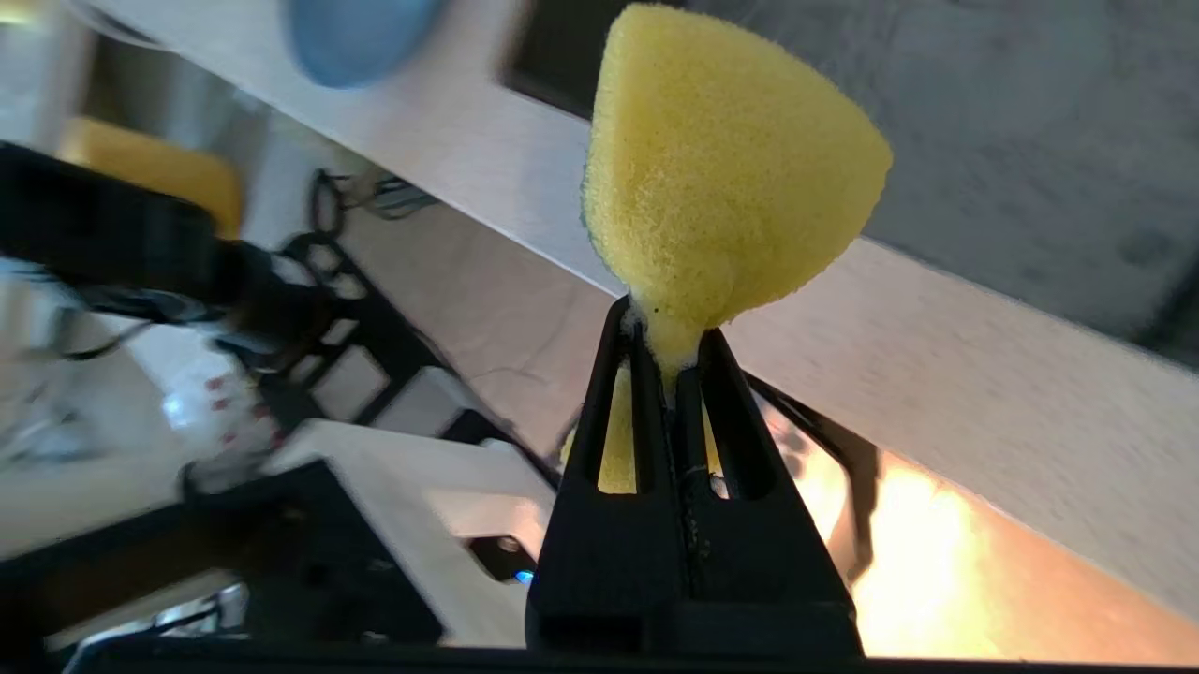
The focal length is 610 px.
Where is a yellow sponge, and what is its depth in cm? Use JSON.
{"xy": [721, 177], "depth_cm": 10.3}
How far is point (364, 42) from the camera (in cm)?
55.1
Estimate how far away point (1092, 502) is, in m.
0.292
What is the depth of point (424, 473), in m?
0.315
